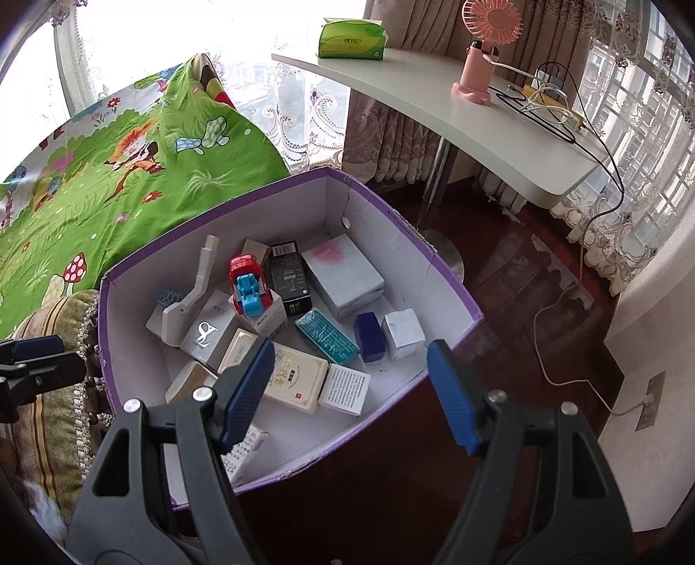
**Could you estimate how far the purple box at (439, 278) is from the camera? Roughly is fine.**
24 cm

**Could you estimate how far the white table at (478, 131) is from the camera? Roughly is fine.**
23 cm

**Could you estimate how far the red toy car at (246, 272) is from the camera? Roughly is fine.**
23 cm

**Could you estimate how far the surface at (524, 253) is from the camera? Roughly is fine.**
119 cm

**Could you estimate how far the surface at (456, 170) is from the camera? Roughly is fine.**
111 cm

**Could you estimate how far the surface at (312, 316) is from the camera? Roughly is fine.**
29 cm

